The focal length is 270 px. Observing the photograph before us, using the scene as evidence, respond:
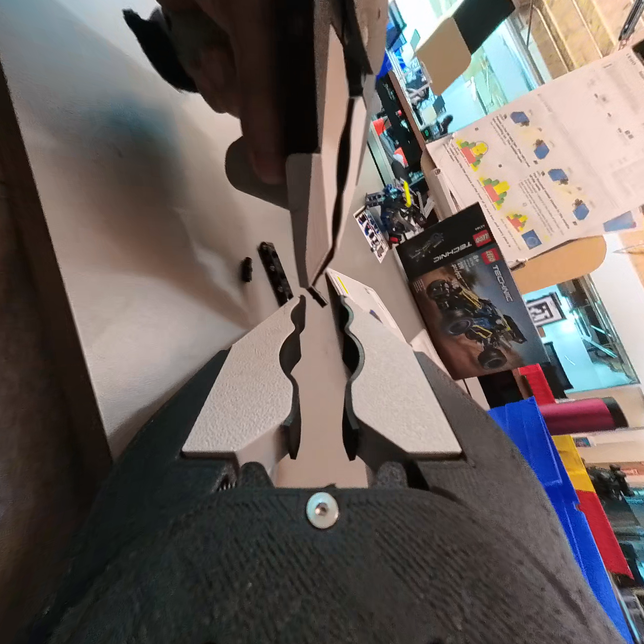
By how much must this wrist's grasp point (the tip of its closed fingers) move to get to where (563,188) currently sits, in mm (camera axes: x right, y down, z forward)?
(438, -228, 338)

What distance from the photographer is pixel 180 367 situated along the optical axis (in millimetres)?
122

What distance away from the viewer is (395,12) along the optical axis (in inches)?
131.40

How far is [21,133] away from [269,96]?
97 mm

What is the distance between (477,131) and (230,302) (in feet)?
2.024

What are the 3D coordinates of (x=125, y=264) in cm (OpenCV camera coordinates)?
(-8.6, -2.5, 11.8)

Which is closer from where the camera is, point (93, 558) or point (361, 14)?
point (93, 558)

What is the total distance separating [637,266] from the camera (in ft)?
16.290

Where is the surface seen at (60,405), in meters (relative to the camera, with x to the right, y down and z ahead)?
(-0.093, 0.029, 0.096)

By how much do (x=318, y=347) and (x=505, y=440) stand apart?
0.491 ft

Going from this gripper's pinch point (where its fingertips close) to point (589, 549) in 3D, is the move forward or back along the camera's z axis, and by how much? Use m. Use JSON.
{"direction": "forward", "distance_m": 0.273}

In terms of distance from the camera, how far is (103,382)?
98 millimetres

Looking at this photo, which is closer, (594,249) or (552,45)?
(594,249)

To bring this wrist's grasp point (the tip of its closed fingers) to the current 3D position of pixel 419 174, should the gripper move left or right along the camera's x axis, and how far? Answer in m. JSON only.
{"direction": "right", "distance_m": 0.639}

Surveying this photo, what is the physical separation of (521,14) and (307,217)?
8184mm

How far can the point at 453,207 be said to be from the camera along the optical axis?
495 millimetres

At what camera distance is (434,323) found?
0.464 metres

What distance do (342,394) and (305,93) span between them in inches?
7.13

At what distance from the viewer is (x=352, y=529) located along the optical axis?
4.7 cm

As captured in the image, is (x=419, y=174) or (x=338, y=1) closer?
(x=338, y=1)

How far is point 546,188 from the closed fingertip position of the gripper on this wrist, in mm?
581

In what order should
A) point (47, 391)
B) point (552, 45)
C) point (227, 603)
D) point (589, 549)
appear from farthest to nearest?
point (552, 45), point (589, 549), point (47, 391), point (227, 603)

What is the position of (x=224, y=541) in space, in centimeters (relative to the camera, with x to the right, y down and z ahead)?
(-1.7, 3.7, 4.6)

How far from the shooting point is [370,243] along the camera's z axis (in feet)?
1.290

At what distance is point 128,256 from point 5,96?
0.234ft

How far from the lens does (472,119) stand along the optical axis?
4620 mm

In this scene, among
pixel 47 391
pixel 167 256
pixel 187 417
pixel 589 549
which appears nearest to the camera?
pixel 187 417
